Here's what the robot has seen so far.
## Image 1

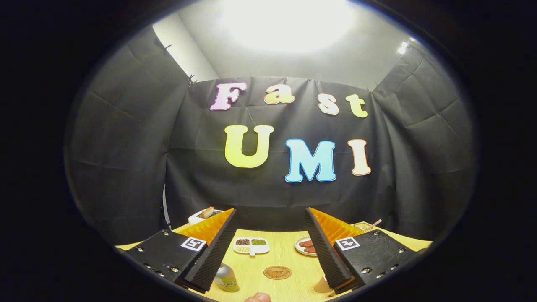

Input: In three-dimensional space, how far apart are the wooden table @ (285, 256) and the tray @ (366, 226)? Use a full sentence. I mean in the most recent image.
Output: The straight-line distance between the wooden table @ (285, 256) and the tray @ (366, 226) is 0.532 meters.
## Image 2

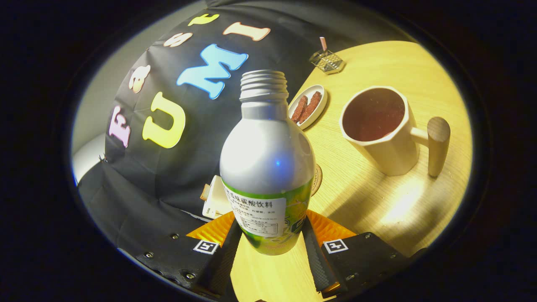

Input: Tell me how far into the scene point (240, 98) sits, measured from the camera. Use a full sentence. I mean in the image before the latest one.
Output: Seen from the camera, point (240, 98) lies at a depth of 0.894 meters.
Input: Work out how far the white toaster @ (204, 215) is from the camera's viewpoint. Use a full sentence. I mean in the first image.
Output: The camera is separated from the white toaster @ (204, 215) by 0.470 meters.
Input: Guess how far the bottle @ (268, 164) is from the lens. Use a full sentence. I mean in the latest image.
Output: The camera sees the bottle @ (268, 164) at a depth of 0.069 meters.
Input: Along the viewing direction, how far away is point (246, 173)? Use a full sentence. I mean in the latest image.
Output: The distance from the camera to point (246, 173) is 0.070 meters.
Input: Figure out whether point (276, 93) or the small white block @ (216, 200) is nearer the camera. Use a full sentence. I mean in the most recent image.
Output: Of the small white block @ (216, 200) and point (276, 93), the lower depth value goes to point (276, 93).
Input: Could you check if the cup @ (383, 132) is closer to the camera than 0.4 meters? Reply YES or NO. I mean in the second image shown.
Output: YES
